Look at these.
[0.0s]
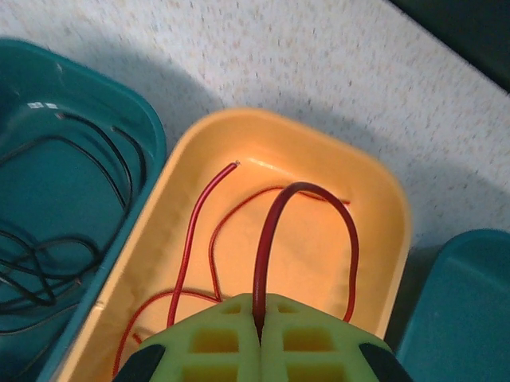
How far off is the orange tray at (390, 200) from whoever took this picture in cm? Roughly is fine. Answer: 21
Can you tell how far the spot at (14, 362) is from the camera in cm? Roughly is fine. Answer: 22
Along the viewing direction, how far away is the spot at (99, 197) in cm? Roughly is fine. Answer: 25
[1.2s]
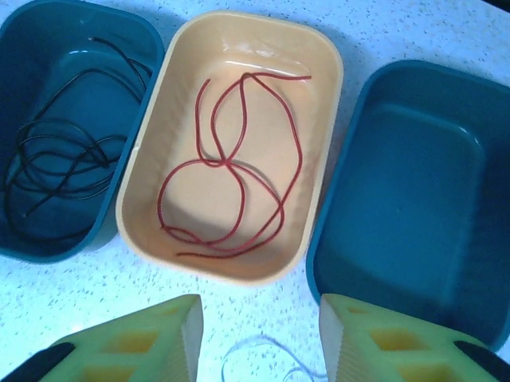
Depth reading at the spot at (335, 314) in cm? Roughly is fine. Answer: 8
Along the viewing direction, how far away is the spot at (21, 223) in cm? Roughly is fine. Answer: 32
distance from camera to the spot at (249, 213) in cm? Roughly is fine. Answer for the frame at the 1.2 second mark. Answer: 32
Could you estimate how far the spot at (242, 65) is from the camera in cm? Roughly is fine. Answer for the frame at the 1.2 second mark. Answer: 35
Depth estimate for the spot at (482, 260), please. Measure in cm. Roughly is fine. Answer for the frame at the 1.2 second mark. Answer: 28
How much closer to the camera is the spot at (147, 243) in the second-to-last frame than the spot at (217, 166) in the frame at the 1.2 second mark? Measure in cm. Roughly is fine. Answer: 12
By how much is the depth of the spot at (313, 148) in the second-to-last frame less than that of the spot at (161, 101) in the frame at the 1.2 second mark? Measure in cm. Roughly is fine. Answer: 7
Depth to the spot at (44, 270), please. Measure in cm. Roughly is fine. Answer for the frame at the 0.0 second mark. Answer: 23
